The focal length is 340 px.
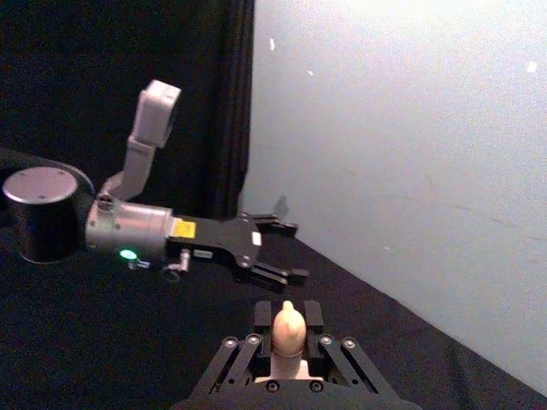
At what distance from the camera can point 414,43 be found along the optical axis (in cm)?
50.8

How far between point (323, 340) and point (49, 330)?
385 mm

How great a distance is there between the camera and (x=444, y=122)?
1.550 ft

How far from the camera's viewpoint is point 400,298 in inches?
21.42

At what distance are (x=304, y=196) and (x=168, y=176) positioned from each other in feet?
1.346

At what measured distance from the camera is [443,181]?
477 mm

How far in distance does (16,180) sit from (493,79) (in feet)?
1.759

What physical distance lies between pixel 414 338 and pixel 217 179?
0.680 metres

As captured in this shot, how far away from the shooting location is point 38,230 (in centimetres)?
29.7

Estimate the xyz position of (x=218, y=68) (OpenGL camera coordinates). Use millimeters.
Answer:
(-150, 383, -941)

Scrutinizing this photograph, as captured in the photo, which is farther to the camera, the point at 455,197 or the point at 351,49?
the point at 351,49

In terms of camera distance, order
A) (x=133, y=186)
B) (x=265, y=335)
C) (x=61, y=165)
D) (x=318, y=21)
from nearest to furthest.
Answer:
(x=265, y=335) → (x=133, y=186) → (x=61, y=165) → (x=318, y=21)

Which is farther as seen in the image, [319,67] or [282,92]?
[282,92]

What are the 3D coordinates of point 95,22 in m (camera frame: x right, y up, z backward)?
(-0.407, 0.421, -0.767)

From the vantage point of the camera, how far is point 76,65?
30.32 inches

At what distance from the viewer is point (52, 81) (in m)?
0.755

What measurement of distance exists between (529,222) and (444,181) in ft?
0.383

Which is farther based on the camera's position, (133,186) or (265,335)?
(133,186)

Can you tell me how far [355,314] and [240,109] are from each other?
666 millimetres

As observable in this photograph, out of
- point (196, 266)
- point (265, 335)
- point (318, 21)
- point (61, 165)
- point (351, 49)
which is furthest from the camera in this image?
point (318, 21)

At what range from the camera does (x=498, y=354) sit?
1.379ft

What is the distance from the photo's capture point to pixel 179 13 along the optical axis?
0.854 m

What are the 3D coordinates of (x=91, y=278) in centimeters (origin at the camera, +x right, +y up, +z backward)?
(-27.2, -11.1, -50.5)
